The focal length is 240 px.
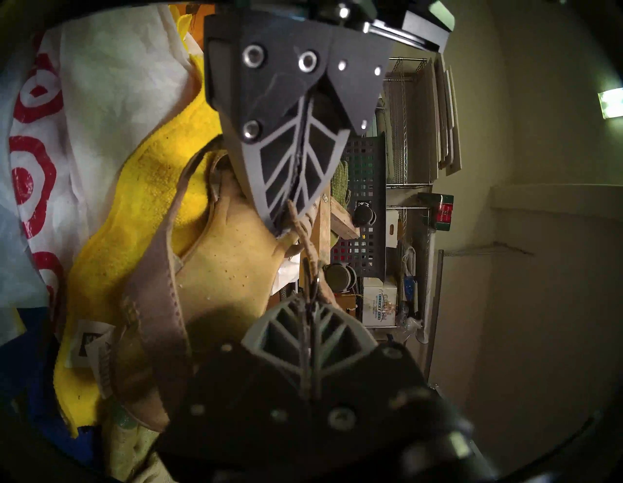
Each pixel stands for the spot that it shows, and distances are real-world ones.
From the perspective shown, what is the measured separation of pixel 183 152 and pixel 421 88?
8.654 feet

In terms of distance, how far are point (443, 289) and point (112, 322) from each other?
2.909m

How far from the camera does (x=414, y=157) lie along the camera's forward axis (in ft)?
7.300

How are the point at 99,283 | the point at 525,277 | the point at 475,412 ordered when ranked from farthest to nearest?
the point at 475,412, the point at 525,277, the point at 99,283

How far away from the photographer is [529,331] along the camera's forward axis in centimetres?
191.8

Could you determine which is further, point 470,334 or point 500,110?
point 470,334

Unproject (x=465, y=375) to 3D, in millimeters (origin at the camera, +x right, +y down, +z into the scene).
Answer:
(1957, 1738, 2567)

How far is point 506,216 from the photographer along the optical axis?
2.267 metres

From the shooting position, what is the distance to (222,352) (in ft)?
0.203

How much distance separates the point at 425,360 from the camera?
102.37 inches

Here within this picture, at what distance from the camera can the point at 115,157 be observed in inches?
4.19

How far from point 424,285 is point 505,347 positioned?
4.195 ft

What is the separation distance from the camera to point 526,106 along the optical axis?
195.6cm

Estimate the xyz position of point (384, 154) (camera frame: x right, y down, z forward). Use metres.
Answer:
(0.245, -0.262, 0.741)

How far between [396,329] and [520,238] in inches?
62.32

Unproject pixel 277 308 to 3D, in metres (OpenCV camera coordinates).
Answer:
(-0.014, 0.033, 0.105)

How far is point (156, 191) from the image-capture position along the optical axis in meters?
0.131

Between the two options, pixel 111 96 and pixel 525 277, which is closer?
pixel 111 96

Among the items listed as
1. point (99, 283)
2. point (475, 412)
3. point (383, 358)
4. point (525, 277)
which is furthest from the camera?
point (475, 412)

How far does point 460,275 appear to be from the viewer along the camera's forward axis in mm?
2451

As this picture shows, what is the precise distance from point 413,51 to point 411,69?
397 mm

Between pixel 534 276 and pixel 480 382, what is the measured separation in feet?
4.880

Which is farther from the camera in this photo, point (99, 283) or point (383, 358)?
point (99, 283)
